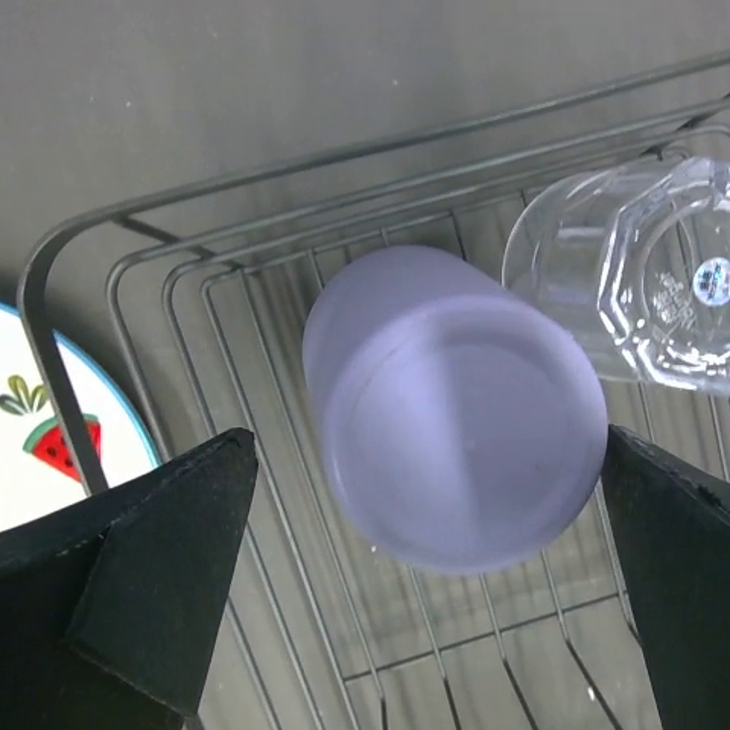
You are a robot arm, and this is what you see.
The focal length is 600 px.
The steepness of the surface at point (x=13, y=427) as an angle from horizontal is 2 degrees.
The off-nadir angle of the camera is 9 degrees.
